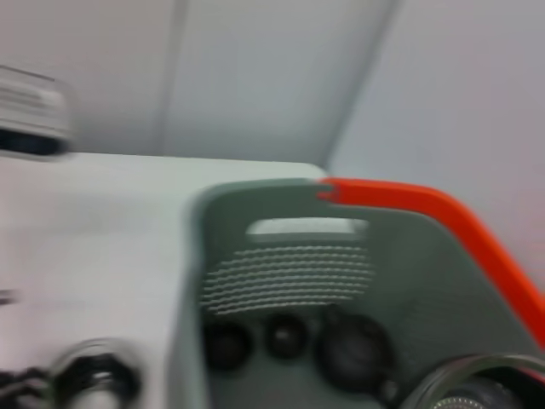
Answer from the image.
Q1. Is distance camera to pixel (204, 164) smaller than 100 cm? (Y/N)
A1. Y.

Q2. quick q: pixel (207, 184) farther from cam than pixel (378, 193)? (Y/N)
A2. Y.

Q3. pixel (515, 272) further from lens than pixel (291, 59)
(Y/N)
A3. N.

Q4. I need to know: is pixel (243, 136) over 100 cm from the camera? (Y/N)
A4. N.

